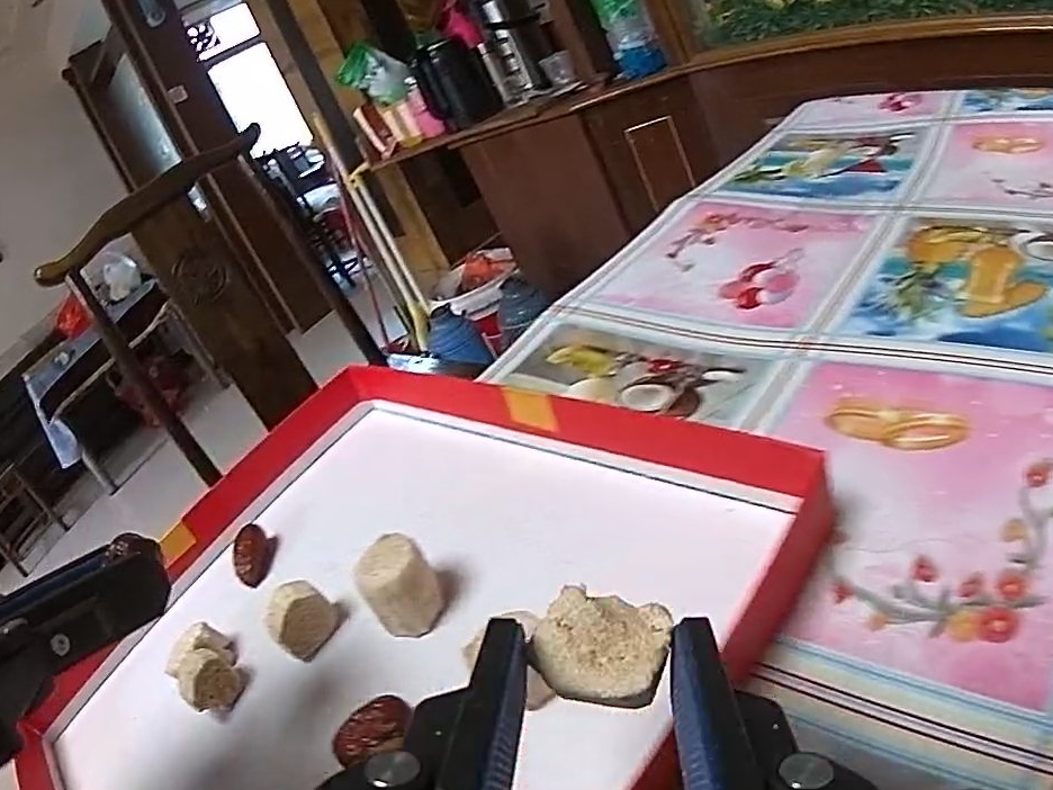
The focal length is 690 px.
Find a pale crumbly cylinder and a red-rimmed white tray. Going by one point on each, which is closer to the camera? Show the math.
Pale crumbly cylinder: pixel (397, 581), depth ≈ 21.0 cm
Red-rimmed white tray: pixel (529, 494), depth ≈ 25.9 cm
Comparison: 21.0 < 25.9
Closer: pale crumbly cylinder
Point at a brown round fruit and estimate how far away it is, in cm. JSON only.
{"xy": [372, 728], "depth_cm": 17.7}
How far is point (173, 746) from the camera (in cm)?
21.5
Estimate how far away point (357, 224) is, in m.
2.080
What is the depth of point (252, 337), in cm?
102.6
